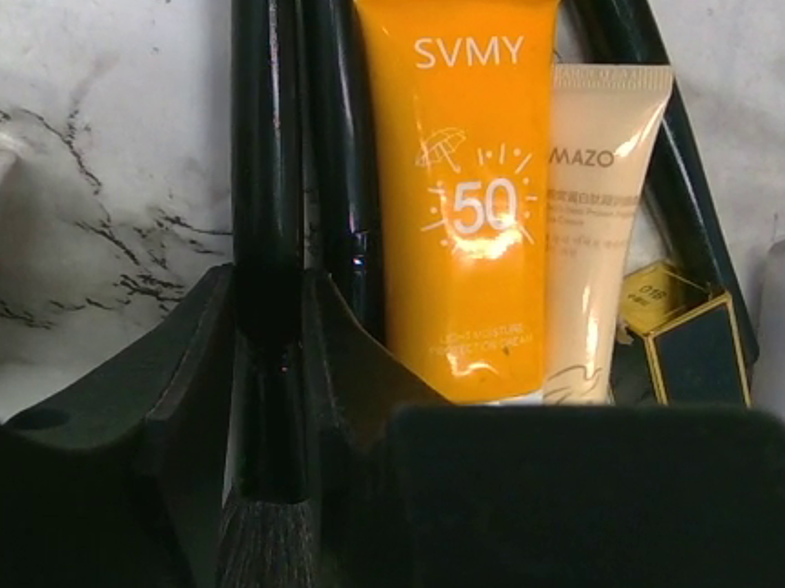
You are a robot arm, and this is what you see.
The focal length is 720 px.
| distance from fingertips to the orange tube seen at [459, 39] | 6.2 cm |
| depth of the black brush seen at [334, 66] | 13.5 cm |
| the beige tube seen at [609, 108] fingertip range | 7.8 cm |
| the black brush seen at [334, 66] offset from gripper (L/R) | Right: 1.3 cm |
